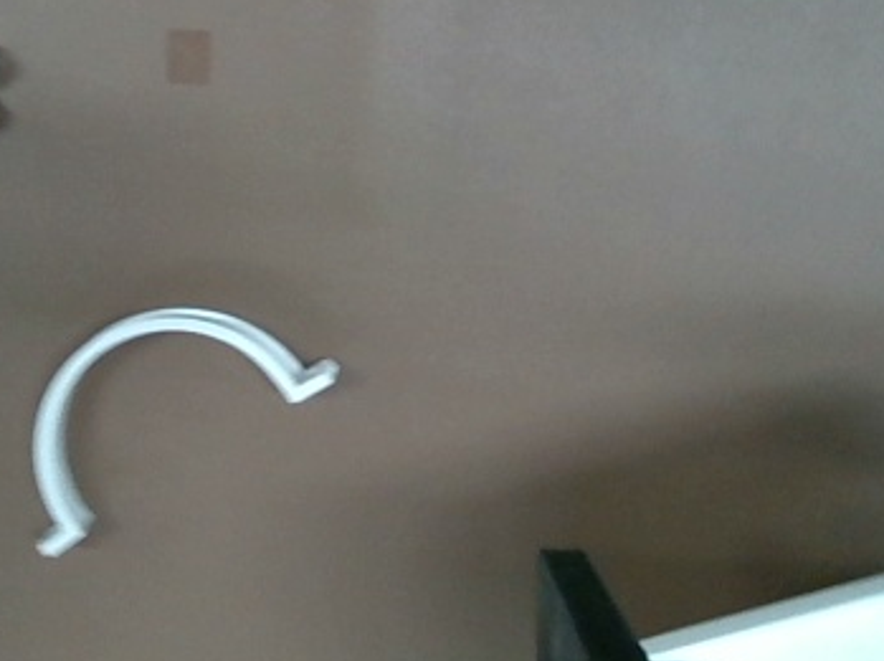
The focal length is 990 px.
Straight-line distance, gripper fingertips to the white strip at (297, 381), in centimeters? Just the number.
38.9

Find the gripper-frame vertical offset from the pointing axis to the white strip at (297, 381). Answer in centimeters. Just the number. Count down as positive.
7.3

